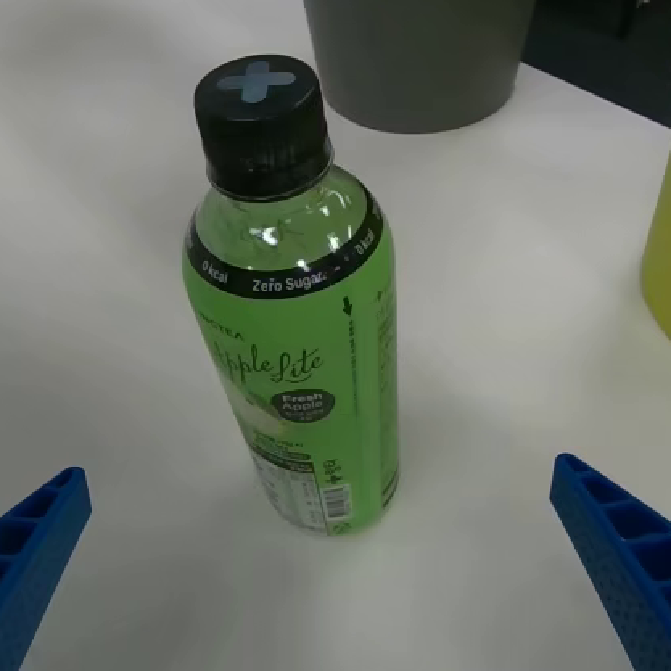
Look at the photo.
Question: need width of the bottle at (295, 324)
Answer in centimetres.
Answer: 5.9 cm

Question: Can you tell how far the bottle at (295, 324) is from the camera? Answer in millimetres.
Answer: 167 mm

